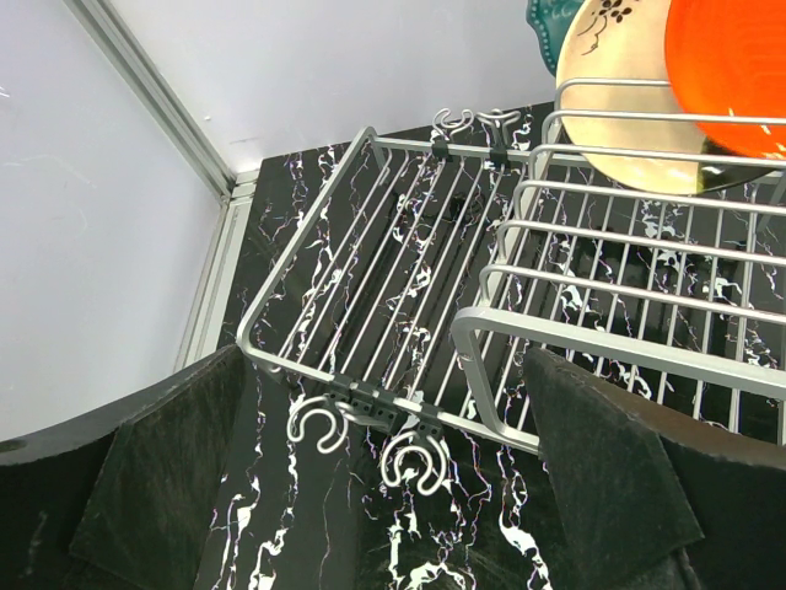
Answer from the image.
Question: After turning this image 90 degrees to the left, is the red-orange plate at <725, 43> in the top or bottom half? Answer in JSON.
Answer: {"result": "top"}

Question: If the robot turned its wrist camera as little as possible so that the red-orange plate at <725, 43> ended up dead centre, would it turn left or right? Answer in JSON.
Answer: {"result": "right"}

